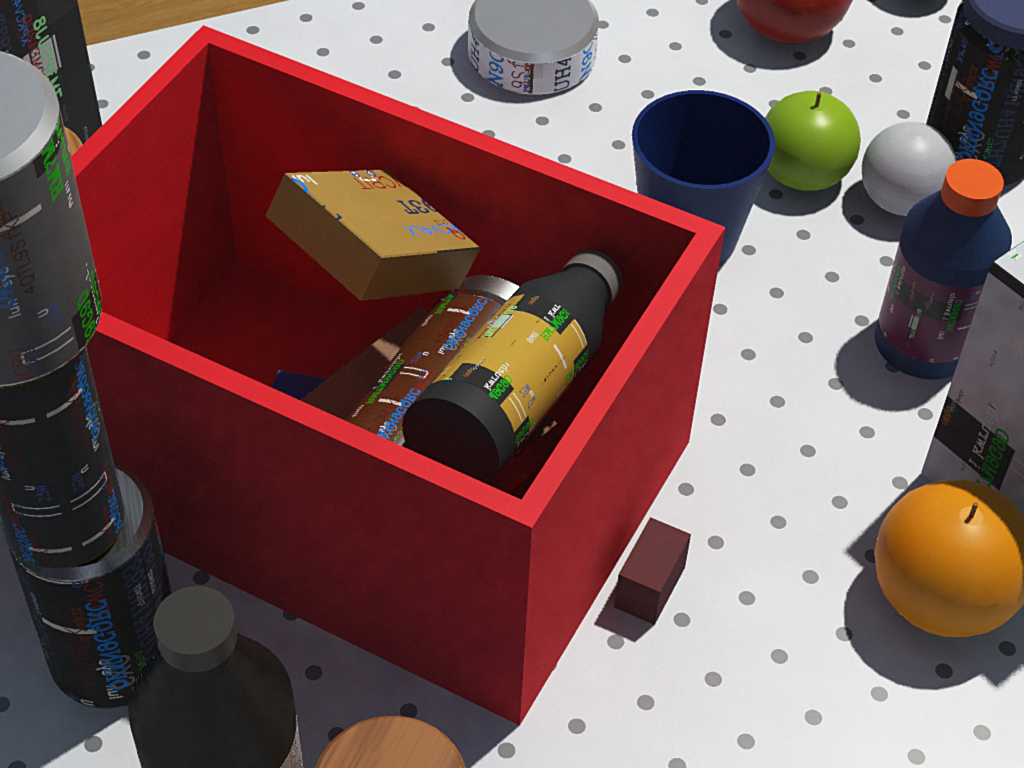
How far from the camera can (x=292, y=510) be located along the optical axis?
2.792 ft

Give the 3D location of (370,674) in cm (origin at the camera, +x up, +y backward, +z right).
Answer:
(-14.5, -90.8, -7.1)

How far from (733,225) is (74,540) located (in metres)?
0.45

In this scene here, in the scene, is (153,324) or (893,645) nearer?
(893,645)

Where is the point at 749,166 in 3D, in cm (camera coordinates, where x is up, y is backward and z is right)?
(12.8, -107.4, 14.0)

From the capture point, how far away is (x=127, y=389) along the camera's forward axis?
84.7 cm

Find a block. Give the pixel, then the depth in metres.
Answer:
(652, 570), 0.914 metres

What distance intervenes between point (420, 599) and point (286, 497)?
0.258 ft

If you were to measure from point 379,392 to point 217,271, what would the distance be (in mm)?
230

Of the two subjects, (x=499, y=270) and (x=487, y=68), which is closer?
(x=499, y=270)

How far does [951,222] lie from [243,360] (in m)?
0.40

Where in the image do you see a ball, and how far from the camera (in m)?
[905, 165], 1.079 m

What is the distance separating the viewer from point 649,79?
3.919ft

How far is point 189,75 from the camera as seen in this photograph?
3.097 ft

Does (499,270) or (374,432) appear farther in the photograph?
(499,270)

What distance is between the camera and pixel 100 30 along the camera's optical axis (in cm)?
230.0

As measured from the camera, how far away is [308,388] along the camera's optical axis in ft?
3.27

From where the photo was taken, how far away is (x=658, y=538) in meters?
0.93

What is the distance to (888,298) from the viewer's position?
102.3cm
